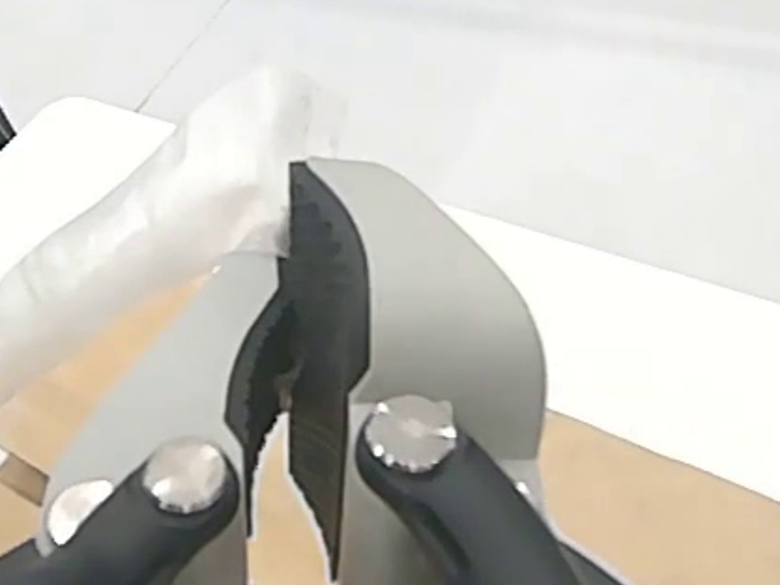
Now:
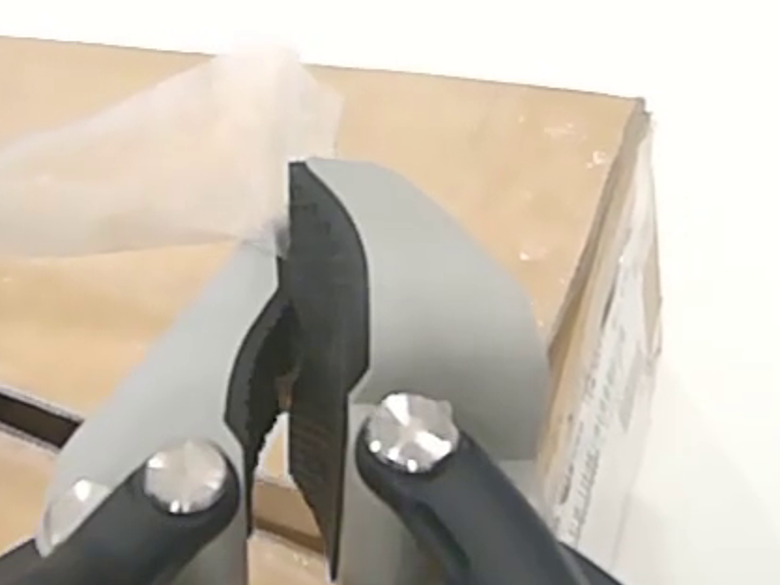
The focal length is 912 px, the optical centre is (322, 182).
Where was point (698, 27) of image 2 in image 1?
out of view
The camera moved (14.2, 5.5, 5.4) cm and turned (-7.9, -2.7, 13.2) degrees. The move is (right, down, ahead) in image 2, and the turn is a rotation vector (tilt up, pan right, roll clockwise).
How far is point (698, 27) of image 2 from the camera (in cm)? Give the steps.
Same point in image 1: out of view, so can't triangulate
Estimated depth ≈ 41.1 cm
